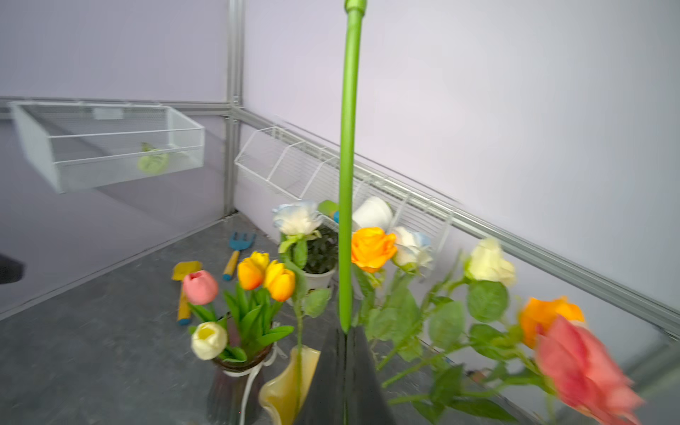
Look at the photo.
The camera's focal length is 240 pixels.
Estimate the distance between the camera and the spot at (442, 143). I need it in cm. Return JSON.
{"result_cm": 53.5}
Estimate the distance between the camera and the spot at (574, 71). I need it in cm. Return JSON.
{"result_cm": 40.4}
Estimate the distance between the camera and the spot at (150, 348). I need it in cm. Return JSON.
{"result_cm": 51.9}
Estimate the distance between the camera and the spot at (220, 45). I need it in cm. Return JSON.
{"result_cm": 70.5}
Estimate the distance between the camera and the spot at (79, 376). I need it in cm. Return JSON.
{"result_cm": 45.2}
Estimate the distance between the camera and the spot at (155, 137). I need it in cm. Return JSON.
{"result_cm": 62.5}
I'd like the distance from the camera to the spot at (108, 109). I need it in cm. Return JSON.
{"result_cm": 53.0}
For the log: distance between the spot at (108, 109) and the spot at (79, 376)? I need it in cm. Return JSON.
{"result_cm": 50.8}
